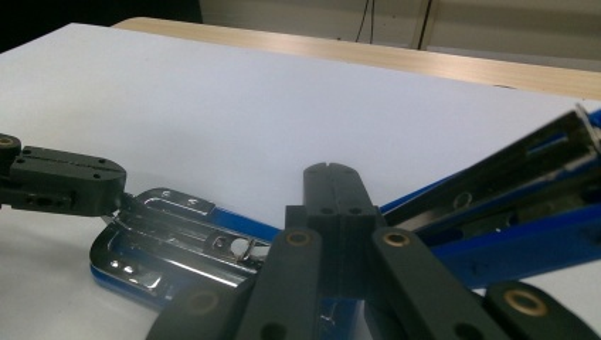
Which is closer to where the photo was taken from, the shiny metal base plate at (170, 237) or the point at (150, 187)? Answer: the shiny metal base plate at (170, 237)
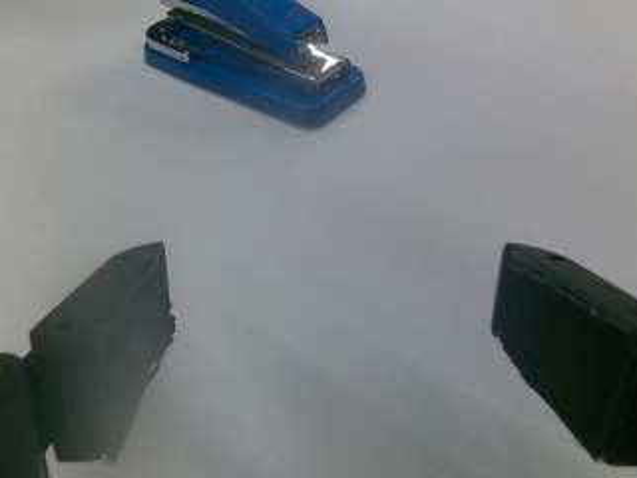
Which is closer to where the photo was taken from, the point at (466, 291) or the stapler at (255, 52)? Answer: the point at (466, 291)
